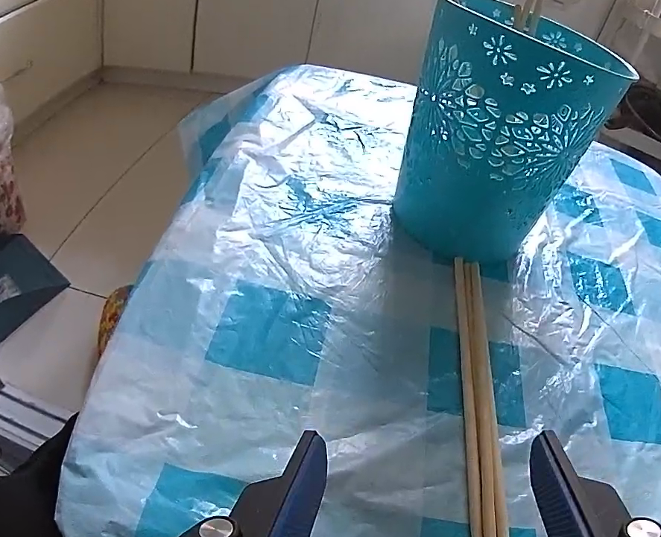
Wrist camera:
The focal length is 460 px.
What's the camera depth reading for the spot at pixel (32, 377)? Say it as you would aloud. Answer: sixty-four centimetres
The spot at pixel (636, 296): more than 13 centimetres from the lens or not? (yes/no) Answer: yes
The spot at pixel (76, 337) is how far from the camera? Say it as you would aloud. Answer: seventy-one centimetres
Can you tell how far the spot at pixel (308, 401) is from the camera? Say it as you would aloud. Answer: twenty-one centimetres
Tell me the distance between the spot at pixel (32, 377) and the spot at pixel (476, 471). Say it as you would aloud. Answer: seventy-four centimetres
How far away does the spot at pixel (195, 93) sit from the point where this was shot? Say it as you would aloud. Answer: one hundred thirty-eight centimetres
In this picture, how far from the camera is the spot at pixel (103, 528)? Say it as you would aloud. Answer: fourteen centimetres
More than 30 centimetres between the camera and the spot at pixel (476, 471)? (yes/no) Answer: no
